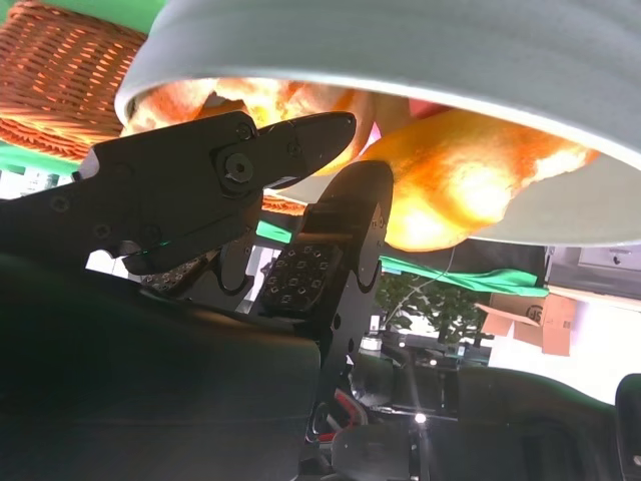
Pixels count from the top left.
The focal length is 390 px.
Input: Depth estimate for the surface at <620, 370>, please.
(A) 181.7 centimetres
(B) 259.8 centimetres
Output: (A)
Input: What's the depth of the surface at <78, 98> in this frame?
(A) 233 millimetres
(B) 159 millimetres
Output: (A)
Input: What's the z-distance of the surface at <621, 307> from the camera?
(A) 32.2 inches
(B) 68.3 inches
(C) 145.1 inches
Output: (B)
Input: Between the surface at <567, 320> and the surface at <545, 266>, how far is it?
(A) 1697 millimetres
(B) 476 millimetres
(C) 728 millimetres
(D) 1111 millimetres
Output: (D)
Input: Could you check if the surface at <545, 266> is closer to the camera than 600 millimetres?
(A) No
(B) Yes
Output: (A)
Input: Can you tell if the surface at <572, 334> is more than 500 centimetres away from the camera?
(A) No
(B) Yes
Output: (A)
